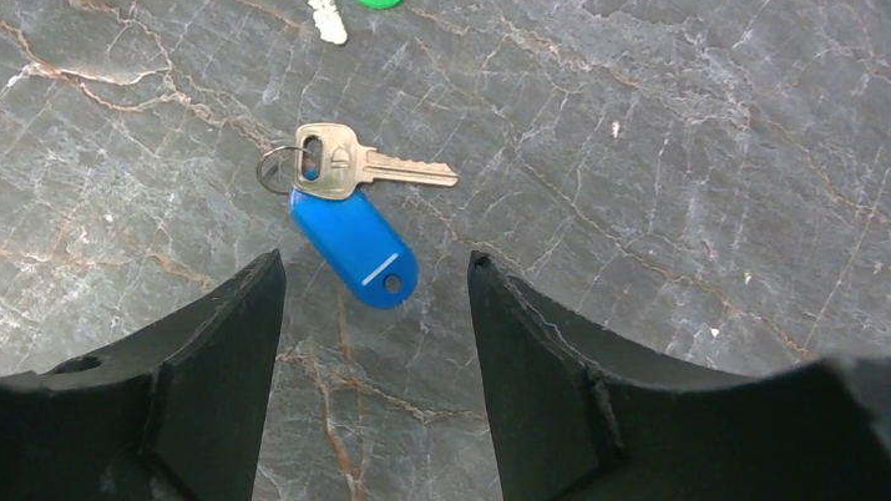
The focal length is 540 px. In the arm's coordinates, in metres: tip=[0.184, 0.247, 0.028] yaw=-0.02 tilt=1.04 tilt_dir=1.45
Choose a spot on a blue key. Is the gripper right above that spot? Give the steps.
Blue key: pixel (345, 227)
Where the gripper would land: (367, 265)
Gap right in the image ~ -0.006 m
Gap up in the image ~ 0.012 m
Image right, in the arm's axes = (cos(yaw), sin(yaw)) = (cos(-0.02), sin(-0.02)) = (1.000, -0.020)
Image up, in the arm's axes = (-sin(yaw), cos(yaw)) = (0.020, 1.000)
Move = gap right * image right + gap up * image up = -0.006 * (1.000, -0.020) + 0.012 * (0.020, 1.000) = (-0.006, 0.012) m
New position = tip + move = (0.184, 0.247) + (-0.006, 0.012) = (0.178, 0.259) m
Distance to move = sqrt((-0.006)**2 + 0.012**2) = 0.013 m
Lined up (within 0.02 m)? 0.013 < 0.02, so yes
